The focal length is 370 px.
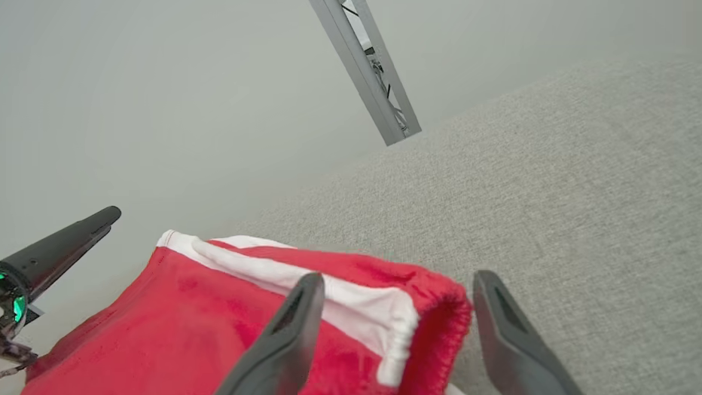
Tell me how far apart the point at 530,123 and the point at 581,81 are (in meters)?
0.062

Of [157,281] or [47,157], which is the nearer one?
[157,281]

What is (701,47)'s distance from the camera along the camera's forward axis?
224 millimetres

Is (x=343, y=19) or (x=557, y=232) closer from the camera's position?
(x=557, y=232)

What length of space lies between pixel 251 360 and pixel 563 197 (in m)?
0.160

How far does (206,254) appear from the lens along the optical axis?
0.853ft

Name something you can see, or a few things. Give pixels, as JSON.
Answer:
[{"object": "shorts", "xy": [161, 341]}]

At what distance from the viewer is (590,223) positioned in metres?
0.150

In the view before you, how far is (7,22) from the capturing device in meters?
0.621

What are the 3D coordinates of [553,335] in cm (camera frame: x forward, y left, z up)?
(11.8, -7.1, -4.8)

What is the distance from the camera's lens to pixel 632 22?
0.519 metres

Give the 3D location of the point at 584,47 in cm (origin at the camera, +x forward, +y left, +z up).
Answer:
(54.3, -34.7, 22.5)

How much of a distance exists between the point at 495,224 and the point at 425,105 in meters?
0.479

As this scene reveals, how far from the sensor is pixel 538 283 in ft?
0.455

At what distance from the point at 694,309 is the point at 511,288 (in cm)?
6.1

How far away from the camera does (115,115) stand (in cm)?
68.1

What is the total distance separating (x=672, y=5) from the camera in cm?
49.8

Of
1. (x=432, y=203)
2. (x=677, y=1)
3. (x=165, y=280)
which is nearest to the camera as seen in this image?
(x=432, y=203)
